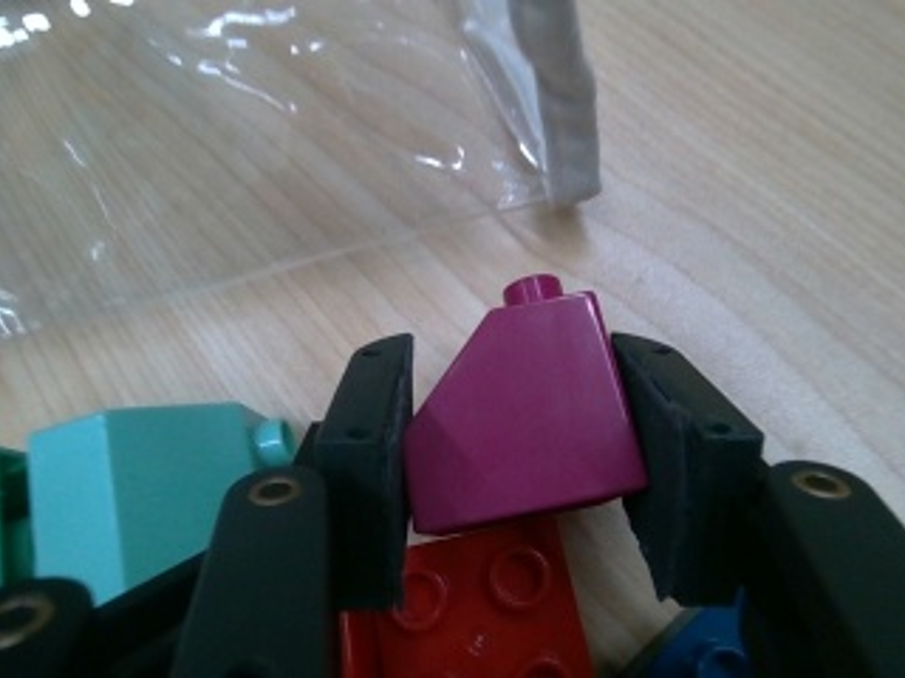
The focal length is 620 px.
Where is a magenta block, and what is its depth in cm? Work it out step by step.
Pixel: (521, 436)
Opposite edges: (491, 311), (532, 513)
Span in pixels = √((532 - 491)² + (513 - 311)²) = 206 px
Physical span ≈ 2.9 cm
Distance = focal length × physical span / span in pixels = 620 × 2.9 / 206 = 8.7 cm
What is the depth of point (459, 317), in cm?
13.1
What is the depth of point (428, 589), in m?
0.095
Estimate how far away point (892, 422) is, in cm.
11.8
